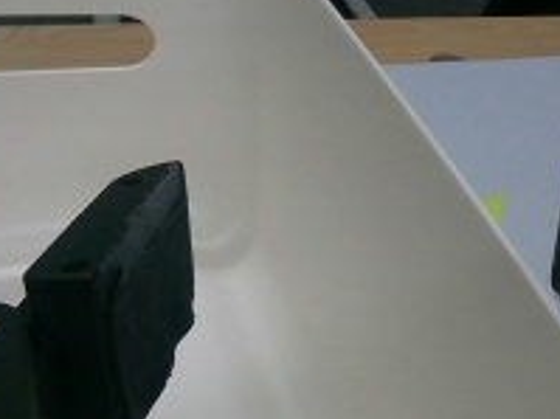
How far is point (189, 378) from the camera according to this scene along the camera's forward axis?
265 millimetres

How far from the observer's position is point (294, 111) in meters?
0.249

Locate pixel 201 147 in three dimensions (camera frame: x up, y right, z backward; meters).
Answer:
(0.030, -0.037, -0.300)

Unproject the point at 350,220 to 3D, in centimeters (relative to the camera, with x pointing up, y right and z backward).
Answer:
(-0.4, 2.6, -21.8)

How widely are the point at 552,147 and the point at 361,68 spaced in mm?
306

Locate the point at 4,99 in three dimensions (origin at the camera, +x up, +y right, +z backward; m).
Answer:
(0.045, -0.112, -0.260)

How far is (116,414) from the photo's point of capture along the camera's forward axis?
0.258ft

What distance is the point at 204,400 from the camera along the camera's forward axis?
25.9 cm

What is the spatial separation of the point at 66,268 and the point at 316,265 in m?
0.179

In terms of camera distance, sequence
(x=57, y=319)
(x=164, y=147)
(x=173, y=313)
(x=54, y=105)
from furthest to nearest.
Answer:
1. (x=164, y=147)
2. (x=54, y=105)
3. (x=173, y=313)
4. (x=57, y=319)

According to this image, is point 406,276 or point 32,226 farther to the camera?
point 32,226

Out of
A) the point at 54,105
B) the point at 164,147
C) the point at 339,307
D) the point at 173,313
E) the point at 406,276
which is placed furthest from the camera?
the point at 164,147

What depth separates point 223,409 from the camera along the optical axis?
0.257 m

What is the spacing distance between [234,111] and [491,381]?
0.176 metres

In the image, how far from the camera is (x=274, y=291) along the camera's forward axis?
0.294 meters

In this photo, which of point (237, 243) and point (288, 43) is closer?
point (288, 43)

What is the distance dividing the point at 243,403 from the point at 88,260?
199mm

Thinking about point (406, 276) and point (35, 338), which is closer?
point (35, 338)

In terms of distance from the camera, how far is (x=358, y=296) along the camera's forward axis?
21.8cm

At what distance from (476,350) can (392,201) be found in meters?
0.053

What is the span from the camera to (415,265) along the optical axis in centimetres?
18.2

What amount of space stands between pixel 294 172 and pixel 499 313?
0.127 m

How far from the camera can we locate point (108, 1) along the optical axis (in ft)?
0.810
